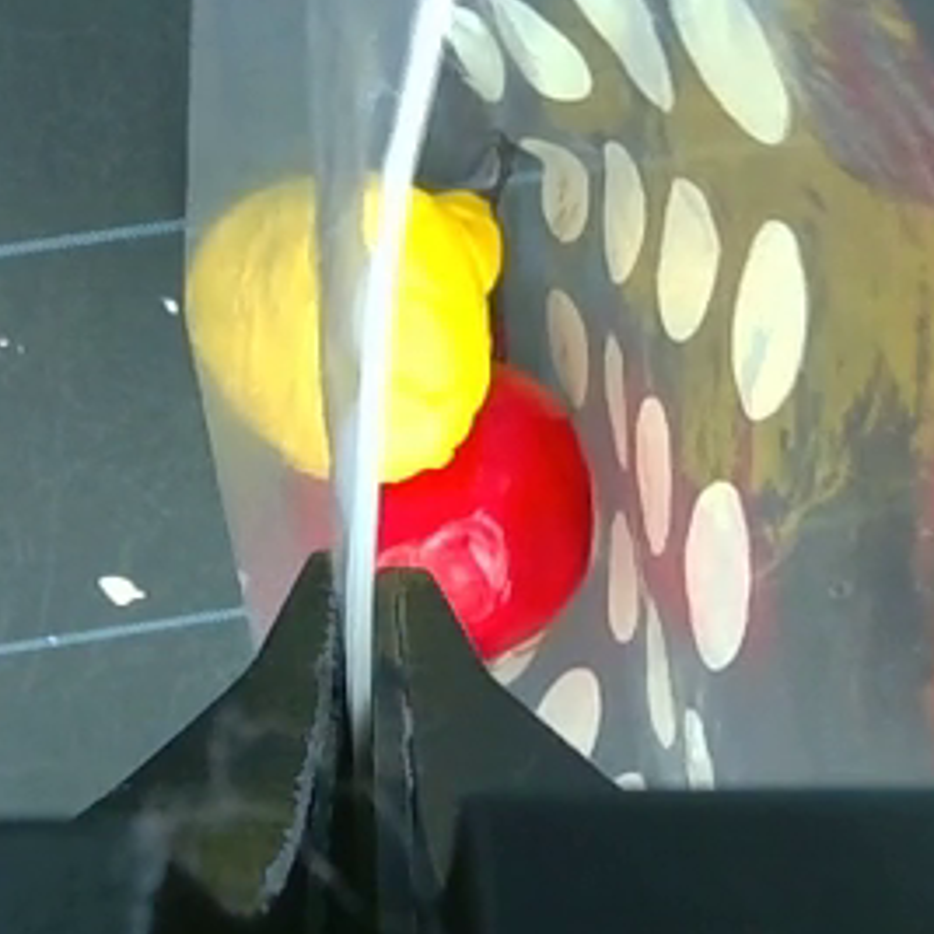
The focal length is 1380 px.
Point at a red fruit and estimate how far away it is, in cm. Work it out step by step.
Position in the image: (494, 519)
Edges: (448, 466), (580, 586)
Size in pixels = sqrt((580 - 448)**2 + (586 - 466)**2) = 178 px
Real size ~ 2.5 cm
Depth = focal length * real size / size in pixels = 1380 * 2.5 / 178 = 19.4 cm
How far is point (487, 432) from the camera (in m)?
0.190
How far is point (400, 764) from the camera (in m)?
0.091
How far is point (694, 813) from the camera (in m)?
0.034
